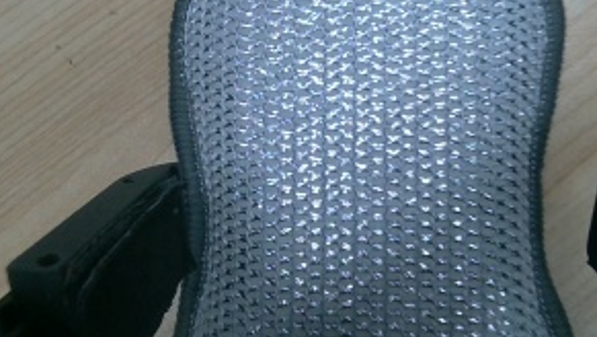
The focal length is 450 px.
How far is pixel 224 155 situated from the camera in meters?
0.100

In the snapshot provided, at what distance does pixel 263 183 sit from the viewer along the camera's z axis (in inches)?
3.92

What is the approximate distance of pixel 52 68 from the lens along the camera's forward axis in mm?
138

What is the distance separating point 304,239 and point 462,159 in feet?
0.127

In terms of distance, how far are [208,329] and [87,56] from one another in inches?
3.49

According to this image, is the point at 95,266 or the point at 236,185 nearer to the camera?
the point at 95,266

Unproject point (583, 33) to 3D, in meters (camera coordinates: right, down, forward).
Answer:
(0.076, -0.036, 0.111)

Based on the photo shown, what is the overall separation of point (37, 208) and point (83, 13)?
59mm

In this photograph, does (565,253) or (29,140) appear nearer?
(565,253)

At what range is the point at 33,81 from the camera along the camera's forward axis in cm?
13.8

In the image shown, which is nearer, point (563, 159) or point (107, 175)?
point (563, 159)

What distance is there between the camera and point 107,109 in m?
0.133

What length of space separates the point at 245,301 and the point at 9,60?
105 millimetres

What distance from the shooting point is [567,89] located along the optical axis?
4.34 inches

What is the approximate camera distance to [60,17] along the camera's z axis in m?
0.138

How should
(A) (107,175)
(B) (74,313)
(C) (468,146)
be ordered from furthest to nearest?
(A) (107,175) → (C) (468,146) → (B) (74,313)

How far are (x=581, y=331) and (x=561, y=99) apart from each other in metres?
0.059

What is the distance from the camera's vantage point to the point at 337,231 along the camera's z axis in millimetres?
96

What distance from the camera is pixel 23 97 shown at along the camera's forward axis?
13.8 centimetres

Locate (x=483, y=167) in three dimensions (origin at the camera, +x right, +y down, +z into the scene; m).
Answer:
(0.041, 0.000, 0.095)

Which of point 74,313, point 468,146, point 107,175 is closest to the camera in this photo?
point 74,313

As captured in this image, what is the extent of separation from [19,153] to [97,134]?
2.4 cm

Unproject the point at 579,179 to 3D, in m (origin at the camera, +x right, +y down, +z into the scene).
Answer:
(0.073, 0.003, 0.108)
